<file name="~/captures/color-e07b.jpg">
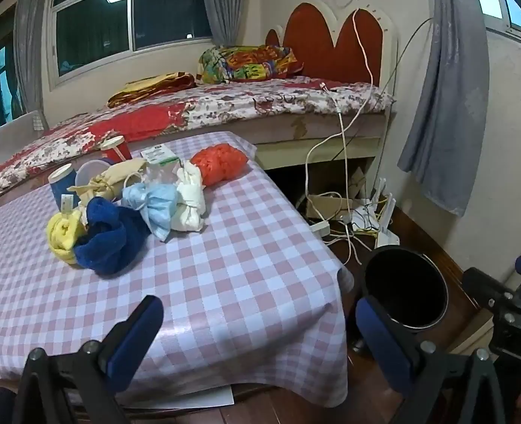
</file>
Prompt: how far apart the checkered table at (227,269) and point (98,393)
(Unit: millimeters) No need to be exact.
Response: 177

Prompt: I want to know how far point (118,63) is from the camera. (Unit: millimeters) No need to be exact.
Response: 1472

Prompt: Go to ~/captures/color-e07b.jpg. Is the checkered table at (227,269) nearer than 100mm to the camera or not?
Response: No

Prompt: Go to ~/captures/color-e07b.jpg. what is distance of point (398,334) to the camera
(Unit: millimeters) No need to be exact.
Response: 67

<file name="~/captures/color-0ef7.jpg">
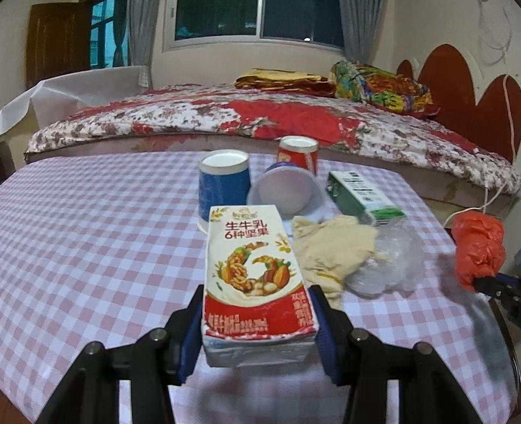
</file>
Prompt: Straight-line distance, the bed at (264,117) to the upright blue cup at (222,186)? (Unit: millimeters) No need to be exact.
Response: 337

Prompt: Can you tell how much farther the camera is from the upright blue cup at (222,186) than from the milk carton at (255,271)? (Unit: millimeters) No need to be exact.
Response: 113

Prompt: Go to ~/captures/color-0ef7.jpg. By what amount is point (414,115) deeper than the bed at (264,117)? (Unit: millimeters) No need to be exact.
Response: 533

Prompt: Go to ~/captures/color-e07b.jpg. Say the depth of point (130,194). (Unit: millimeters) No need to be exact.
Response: 227

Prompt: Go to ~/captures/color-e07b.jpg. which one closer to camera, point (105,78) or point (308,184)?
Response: point (308,184)

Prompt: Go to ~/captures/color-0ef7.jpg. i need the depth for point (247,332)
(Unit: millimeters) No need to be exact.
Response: 84

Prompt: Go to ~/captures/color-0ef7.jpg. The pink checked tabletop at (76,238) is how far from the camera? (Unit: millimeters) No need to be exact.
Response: 236

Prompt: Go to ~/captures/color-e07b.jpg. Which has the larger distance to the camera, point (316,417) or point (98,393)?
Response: point (316,417)

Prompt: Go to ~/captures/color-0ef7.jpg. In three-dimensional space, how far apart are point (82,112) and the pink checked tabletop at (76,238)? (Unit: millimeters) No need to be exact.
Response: 877

